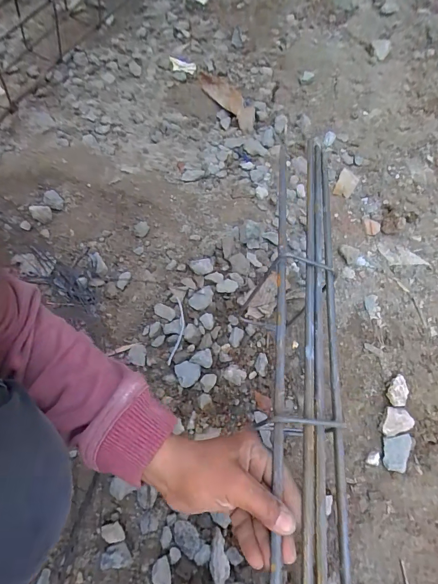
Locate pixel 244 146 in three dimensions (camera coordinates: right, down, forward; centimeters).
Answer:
(5.5, -31.0, 74.3)

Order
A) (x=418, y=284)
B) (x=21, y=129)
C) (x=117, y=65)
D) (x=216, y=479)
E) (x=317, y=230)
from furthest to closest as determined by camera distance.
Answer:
(x=117, y=65) > (x=21, y=129) > (x=418, y=284) > (x=317, y=230) > (x=216, y=479)

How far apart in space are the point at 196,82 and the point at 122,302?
0.599 meters

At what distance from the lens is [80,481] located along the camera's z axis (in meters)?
0.454

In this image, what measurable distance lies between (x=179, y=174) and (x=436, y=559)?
722mm

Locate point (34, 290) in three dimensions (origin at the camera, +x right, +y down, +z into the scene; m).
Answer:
(-0.168, -0.001, 0.315)

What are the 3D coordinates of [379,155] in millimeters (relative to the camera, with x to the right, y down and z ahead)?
(353, -299, 763)

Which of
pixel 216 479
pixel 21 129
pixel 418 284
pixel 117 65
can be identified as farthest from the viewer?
pixel 117 65

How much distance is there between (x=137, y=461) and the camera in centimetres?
27.7

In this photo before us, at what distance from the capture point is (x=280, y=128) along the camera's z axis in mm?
792

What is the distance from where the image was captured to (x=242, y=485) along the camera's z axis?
0.840 feet

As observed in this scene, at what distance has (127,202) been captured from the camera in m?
0.644

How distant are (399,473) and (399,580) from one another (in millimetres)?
123

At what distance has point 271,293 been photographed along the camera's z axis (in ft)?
1.852

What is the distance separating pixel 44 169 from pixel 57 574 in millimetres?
628

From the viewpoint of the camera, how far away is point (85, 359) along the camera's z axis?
1.016 feet

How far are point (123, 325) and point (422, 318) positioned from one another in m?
0.502

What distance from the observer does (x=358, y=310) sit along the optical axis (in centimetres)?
58.3

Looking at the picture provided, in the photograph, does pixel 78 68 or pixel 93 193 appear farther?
pixel 78 68

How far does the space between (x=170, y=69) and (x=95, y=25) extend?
0.252 meters

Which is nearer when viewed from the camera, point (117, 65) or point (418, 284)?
point (418, 284)

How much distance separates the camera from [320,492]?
28.1cm

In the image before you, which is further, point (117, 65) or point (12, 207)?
point (117, 65)
